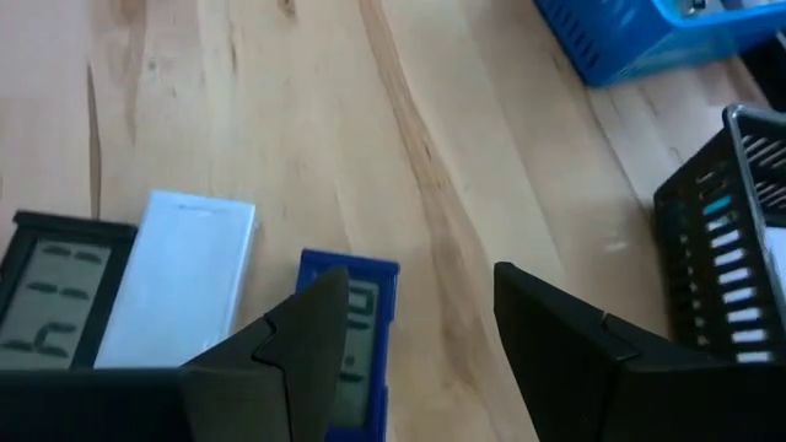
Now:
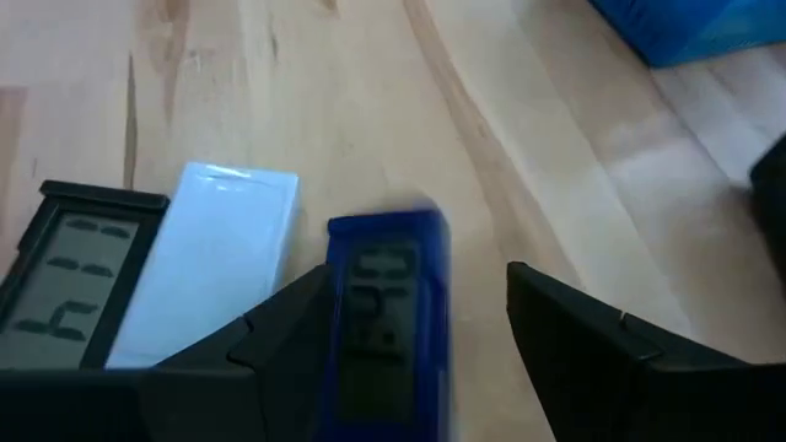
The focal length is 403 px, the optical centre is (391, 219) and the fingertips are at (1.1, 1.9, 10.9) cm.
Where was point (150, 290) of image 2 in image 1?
[125, 313]
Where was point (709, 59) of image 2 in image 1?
[641, 79]
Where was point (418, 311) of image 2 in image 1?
[375, 340]
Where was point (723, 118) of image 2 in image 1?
[643, 139]
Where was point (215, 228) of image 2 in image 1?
[181, 255]
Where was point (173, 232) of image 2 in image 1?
[144, 257]
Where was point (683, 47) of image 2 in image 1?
[618, 70]
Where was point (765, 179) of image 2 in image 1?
[667, 202]
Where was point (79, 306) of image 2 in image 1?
[60, 326]
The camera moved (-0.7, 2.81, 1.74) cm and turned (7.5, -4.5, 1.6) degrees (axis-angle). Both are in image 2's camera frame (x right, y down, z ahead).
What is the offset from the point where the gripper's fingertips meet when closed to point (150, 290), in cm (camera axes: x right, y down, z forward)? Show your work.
Same point in image 1: (125, 313)
Lens distortion: small
Corrected for the turn = (125, 313) rotated by (-7.5, 4.5, -1.6) degrees = (162, 372)
Disparity in y = 372 - 290 = 82 px
Pixels from centre = 372 - 219 = 153 px
Depth = (focal length * move down - pixels from centre * move ahead) / disparity = (403 * 2.81 - 153 * 1.74) / 82 = (1132.43 - 266.22) / 82 = 866.21 / 82 = 10.6 cm
Right of the camera = (x - centre x) * depth / focal length = (150 - 391) * 10.6 / 403 = -6.3 cm
Down from the camera = (y - centre y) * depth / focal length = (290 - 219) * 10.6 / 403 = 1.9 cm
From the fingertips = (right, down, depth) - fingertips = (-6.3, 1.9, 10.6) - (1.1, 1.9, 10.9) = (-7.4, 0.0, -0.3) cm
Between the fingers? no
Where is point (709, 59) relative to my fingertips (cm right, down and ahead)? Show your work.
Same point in image 1: (641, 79)
Lens distortion: small
Corrected for the turn = (641, 79) rotated by (-7.5, 4.5, -1.6) degrees = (673, 123)
Disparity in y = 123 - 59 = 64 px
Pixels from centre = 123 - 219 = -96 px
Depth = (focal length * move down - pixels from centre * move ahead) / disparity = (403 * 2.81 - (-96) * 1.74) / 64 = (1132.43 - (-167.04)) / 64 = 1299.47 / 64 = 20.3 cm
Right of the camera ~ 16.3 cm
Down from the camera ~ -8.2 cm
From the fingertips = (right, down, depth) - fingertips = (16.3, -8.2, 20.3) - (1.1, 1.9, 10.9) = (15.2, -10.1, 9.4) cm
Between the fingers? no
